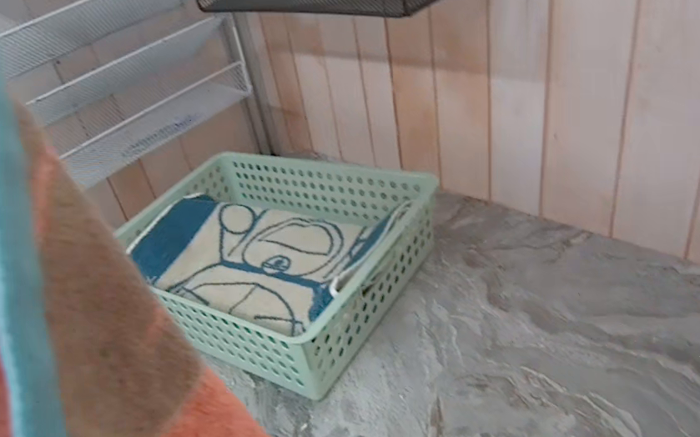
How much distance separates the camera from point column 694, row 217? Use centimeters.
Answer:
54.2
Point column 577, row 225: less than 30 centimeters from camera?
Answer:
no
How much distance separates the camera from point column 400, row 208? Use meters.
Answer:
0.585
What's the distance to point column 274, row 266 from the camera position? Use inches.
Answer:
25.2
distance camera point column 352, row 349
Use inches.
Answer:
20.5
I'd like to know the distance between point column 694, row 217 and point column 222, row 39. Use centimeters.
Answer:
61.1
